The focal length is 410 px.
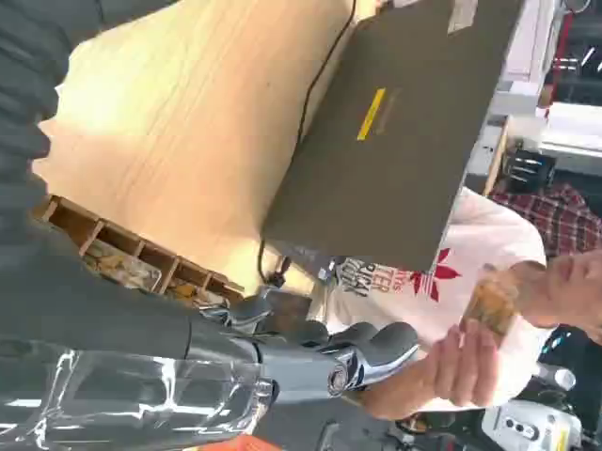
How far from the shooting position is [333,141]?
0.508 m

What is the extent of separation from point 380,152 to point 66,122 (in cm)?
29.6

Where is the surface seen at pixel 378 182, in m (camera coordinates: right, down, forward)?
(0.083, -0.046, 0.430)

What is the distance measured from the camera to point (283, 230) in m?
0.504

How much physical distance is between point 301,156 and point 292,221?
96mm

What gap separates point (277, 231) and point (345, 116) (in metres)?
0.170

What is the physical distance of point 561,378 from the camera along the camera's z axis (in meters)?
1.886

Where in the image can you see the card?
(490, 301)

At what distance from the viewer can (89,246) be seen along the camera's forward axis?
0.263 m

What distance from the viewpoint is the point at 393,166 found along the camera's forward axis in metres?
0.426

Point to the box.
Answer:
[133, 264]

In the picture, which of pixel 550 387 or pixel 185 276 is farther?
pixel 550 387

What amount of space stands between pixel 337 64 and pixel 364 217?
26.5cm

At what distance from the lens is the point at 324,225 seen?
1.510ft

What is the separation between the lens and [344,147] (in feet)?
1.609

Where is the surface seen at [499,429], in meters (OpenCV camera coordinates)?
(0.896, 0.922, 1.768)

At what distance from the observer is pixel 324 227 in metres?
0.458
